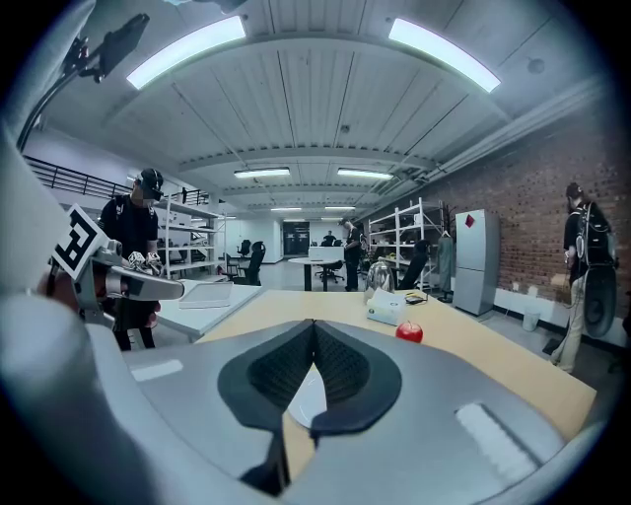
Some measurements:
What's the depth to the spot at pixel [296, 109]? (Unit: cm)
158.1 cm
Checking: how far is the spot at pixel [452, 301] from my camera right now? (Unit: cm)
206.3 cm
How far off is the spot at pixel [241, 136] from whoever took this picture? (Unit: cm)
199.9 cm
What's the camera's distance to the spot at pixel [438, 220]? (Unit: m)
2.694 m
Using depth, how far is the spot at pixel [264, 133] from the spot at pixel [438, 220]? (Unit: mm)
3787 mm
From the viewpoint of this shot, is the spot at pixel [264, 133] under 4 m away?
yes
